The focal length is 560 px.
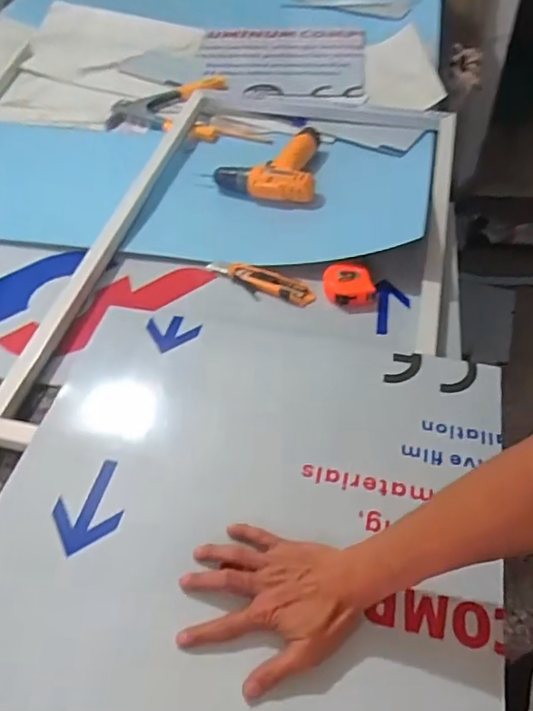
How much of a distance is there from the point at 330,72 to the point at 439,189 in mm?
536

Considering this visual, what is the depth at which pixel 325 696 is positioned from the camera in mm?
524

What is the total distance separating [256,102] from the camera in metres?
1.24

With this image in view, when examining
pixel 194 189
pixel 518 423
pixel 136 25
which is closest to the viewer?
pixel 194 189

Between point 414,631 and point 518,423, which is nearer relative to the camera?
point 414,631

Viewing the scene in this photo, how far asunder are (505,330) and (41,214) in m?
1.53

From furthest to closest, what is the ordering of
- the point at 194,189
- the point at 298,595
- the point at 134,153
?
1. the point at 134,153
2. the point at 194,189
3. the point at 298,595

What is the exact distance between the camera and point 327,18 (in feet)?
4.97

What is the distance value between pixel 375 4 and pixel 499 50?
42.2 centimetres

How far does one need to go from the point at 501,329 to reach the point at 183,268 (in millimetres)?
1390

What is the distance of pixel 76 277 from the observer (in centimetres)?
94.1

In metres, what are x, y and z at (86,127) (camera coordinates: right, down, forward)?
(-0.411, -0.523, 1.276)

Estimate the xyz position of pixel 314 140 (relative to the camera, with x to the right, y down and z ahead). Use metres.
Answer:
(0.092, -0.411, 1.058)

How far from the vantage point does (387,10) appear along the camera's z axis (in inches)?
58.18

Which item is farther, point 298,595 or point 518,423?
point 518,423

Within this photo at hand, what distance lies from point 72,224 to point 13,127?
0.32 metres

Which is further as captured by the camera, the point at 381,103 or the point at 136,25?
the point at 136,25

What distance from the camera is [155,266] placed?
940 millimetres

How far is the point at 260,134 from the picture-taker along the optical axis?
1219 mm

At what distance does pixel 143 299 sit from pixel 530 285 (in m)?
1.56

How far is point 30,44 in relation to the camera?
1476 millimetres

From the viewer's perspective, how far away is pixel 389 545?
509 millimetres

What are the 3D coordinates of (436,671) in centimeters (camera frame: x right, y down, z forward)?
(15.7, 29.1, 53.0)
